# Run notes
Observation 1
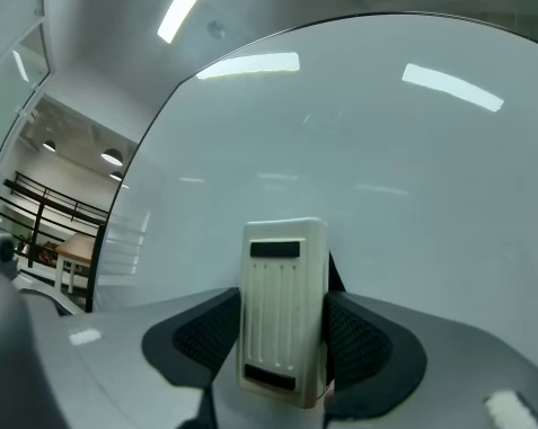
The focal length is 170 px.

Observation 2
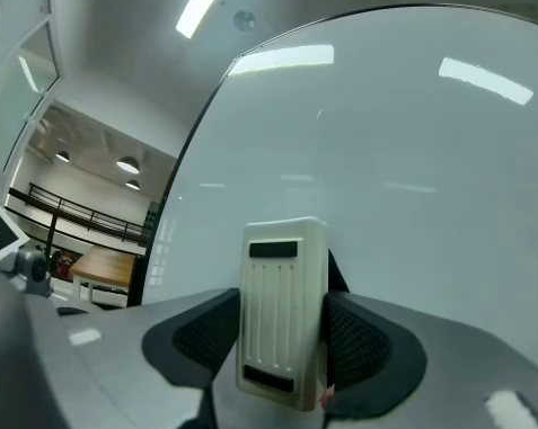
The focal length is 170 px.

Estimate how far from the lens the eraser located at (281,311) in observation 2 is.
0.070 metres

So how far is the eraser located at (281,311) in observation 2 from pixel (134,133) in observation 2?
2.904 metres

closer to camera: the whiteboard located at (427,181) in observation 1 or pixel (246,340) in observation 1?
Pixel (246,340) in observation 1

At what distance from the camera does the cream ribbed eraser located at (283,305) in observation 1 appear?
0.074 metres

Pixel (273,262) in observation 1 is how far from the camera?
0.080 metres

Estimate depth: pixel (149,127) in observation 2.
2.053 metres

